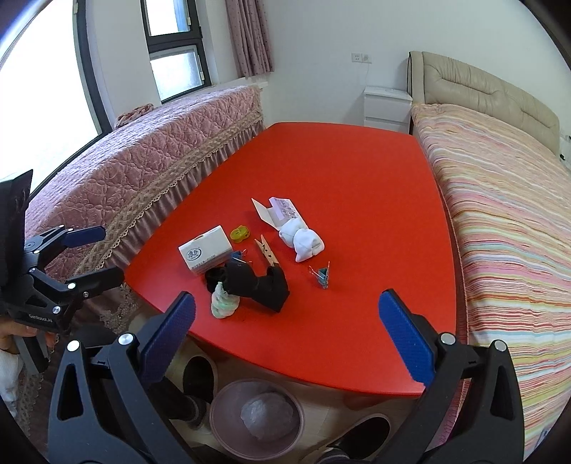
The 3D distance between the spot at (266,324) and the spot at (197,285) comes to twelve centimetres.
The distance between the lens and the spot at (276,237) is thirty-four centimetres.
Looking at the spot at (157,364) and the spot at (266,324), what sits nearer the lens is the spot at (157,364).
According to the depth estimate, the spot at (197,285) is twenty-nine centimetres from the camera.
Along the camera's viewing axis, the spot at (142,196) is thirty-nine centimetres out.
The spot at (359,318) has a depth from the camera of twenty-three centimetres.
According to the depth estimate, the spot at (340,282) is twenty-seven centimetres from the camera.
